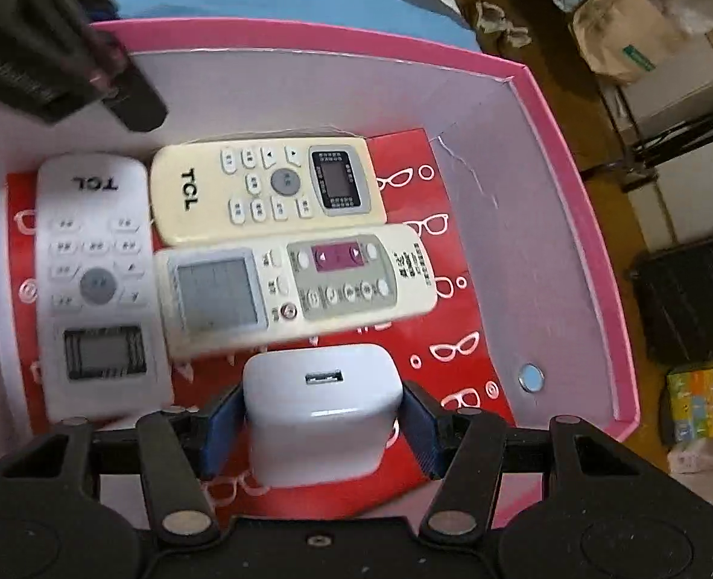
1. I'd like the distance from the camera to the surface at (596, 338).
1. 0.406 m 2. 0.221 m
2
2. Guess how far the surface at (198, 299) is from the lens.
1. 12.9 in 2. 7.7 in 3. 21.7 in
2
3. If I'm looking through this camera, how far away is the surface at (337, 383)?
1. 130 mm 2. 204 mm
1
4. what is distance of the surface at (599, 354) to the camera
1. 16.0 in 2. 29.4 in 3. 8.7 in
3
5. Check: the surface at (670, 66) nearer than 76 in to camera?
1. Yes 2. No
1
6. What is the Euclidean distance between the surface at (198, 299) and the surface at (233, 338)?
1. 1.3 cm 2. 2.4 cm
2
